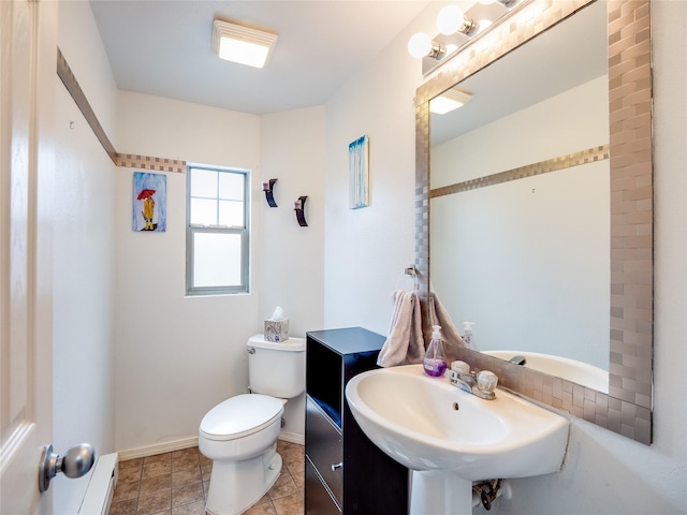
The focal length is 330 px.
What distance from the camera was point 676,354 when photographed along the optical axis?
685mm

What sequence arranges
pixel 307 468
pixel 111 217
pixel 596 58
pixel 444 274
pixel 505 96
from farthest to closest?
pixel 111 217 → pixel 307 468 → pixel 444 274 → pixel 505 96 → pixel 596 58

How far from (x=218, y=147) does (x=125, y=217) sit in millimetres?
799

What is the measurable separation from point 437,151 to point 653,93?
0.71 m

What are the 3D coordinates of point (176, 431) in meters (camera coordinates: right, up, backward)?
(-1.18, -1.24, -2.34)

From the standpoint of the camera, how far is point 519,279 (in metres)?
1.05

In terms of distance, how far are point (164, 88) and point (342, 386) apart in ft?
7.08

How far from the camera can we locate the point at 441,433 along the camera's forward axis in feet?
3.60

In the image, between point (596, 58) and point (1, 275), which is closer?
point (1, 275)

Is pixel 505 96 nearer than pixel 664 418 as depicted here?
No

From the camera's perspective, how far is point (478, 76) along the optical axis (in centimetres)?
119

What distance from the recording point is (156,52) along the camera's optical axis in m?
1.77

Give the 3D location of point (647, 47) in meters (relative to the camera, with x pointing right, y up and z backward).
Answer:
(0.67, 0.47, -0.73)

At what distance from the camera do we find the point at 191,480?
200 cm

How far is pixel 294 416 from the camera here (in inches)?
94.0

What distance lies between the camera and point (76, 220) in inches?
52.7

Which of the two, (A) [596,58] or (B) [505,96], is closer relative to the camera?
(A) [596,58]

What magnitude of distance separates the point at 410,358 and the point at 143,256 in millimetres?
1898

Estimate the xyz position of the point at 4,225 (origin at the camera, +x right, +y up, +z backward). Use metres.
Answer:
(-0.50, 0.05, -0.48)

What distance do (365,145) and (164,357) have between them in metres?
1.95

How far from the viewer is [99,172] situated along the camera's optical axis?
1.70 metres

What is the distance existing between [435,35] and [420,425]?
59.7 inches

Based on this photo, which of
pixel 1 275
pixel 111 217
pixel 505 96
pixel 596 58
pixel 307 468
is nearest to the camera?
pixel 1 275
